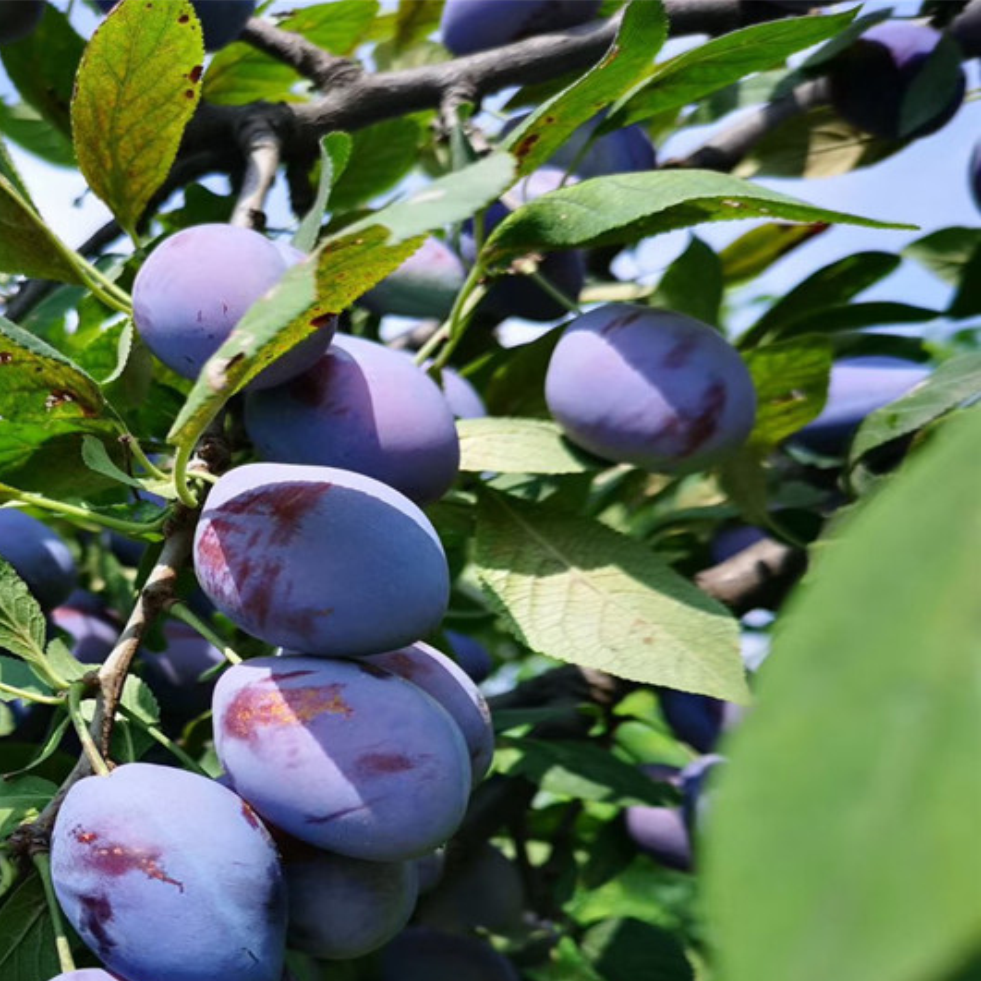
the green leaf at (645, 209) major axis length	7 centimetres
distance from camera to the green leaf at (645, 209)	32 centimetres
